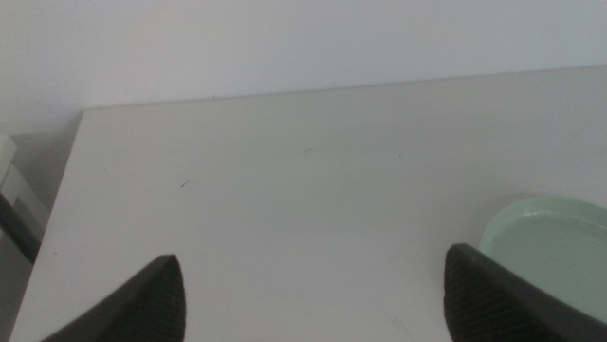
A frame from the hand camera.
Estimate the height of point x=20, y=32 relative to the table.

It's 120 millimeters up.

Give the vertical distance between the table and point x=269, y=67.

Its height is 46 millimeters.

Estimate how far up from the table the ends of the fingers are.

The tips are 263 millimeters up.

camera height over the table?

The camera is at 369 millimeters.

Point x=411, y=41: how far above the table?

Its height is 71 millimeters.

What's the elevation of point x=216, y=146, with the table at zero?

It's 0 millimeters up.

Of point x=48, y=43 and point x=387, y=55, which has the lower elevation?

It's point x=387, y=55.

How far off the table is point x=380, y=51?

Its height is 59 millimeters.

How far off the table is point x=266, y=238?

It's 0 millimeters up.

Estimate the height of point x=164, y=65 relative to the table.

Its height is 61 millimeters.

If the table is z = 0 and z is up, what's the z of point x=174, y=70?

Its height is 53 millimeters.

